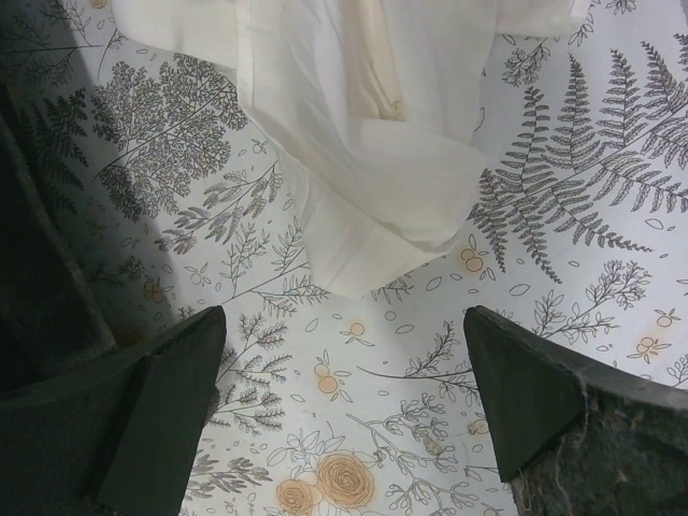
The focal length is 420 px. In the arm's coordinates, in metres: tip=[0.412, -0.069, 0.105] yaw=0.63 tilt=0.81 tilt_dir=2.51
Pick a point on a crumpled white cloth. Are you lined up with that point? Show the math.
Crumpled white cloth: at (355, 140)
Going straight down, the gripper lands at: (392, 283)
Error right in the picture ≈ 0.000 m
Error up in the picture ≈ 0.062 m
Picture right, in the arm's axes = (cos(yaw), sin(yaw)) = (cos(0.63), sin(0.63)) = (0.808, 0.589)
Picture up, in the arm's axes = (-sin(yaw), cos(yaw)) = (-0.589, 0.808)
Move = error right × picture right + error up × picture up = 0.000 × (0.808, 0.589) + 0.062 × (-0.589, 0.808) = (-0.037, 0.050) m
Goal = tip + move = (0.412, -0.069) + (-0.037, 0.050) = (0.375, -0.019) m
Length of the move = √((-0.037)² + 0.050²) = 0.062 m
Lined up (within 0.02 m)? 0.062 ≥ 0.02, so no
